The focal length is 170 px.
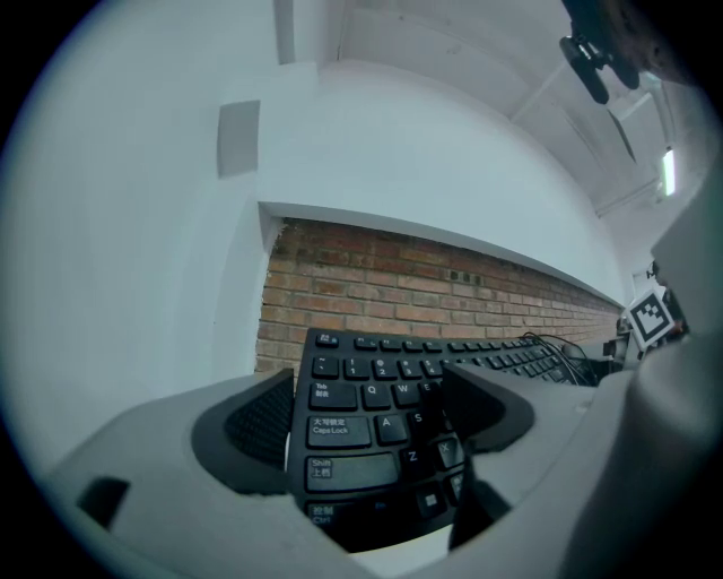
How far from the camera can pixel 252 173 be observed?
409 mm

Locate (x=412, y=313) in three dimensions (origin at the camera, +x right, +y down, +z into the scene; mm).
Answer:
(171, 95, 616)

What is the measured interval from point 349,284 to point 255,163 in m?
0.500

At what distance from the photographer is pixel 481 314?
0.667 m

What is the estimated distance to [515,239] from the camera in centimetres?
59.3

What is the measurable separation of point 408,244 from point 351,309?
0.341 metres

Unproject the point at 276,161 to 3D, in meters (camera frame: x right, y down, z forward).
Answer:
(-0.307, -0.432, 0.464)

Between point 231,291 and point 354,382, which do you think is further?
point 231,291

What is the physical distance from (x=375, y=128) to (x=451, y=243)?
581 mm

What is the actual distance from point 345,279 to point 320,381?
519 millimetres

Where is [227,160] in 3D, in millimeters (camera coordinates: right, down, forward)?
(-427, -395, 365)

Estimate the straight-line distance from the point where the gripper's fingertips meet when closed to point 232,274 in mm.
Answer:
472

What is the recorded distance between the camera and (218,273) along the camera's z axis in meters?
0.348

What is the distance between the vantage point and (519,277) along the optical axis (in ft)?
2.476

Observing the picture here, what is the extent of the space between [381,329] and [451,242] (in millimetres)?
436

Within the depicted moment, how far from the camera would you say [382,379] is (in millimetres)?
98

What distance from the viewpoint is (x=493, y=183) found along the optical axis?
2.000ft

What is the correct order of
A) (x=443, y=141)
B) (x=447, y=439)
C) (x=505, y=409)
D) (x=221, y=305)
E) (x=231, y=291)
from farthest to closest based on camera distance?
(x=443, y=141) > (x=231, y=291) > (x=221, y=305) > (x=447, y=439) > (x=505, y=409)

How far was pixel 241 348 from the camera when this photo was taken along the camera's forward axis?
43.4 cm

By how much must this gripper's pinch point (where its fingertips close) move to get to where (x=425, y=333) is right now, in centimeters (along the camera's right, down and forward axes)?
(21.2, 11.5, 50.0)

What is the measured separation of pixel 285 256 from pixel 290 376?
0.587 m

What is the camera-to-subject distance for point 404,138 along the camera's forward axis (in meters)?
0.561

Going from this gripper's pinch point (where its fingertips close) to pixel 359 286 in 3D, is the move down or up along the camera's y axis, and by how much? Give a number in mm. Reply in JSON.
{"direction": "up", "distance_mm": 59}

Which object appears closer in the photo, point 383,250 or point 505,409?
point 505,409

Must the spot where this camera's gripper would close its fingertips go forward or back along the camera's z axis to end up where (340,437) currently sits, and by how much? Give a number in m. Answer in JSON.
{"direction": "back", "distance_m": 0.046}

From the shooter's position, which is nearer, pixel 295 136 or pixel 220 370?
pixel 220 370

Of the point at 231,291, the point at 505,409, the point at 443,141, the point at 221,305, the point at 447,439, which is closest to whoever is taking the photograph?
the point at 505,409
